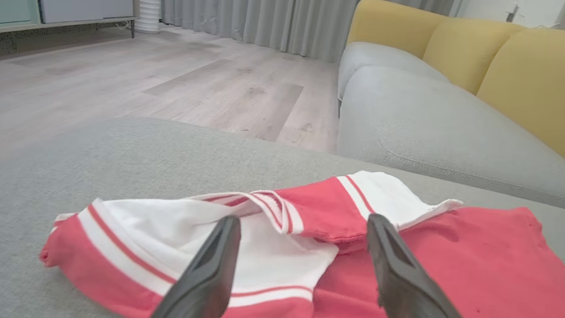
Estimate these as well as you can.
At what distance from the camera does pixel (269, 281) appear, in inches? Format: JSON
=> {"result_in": 7.6}
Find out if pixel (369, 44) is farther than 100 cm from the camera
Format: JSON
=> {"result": true}
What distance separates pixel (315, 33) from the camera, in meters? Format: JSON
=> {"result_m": 3.583}
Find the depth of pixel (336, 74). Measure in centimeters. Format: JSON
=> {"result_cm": 310.8}
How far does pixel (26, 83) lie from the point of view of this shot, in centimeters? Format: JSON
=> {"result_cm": 150.7}
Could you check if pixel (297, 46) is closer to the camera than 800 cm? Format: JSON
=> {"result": true}
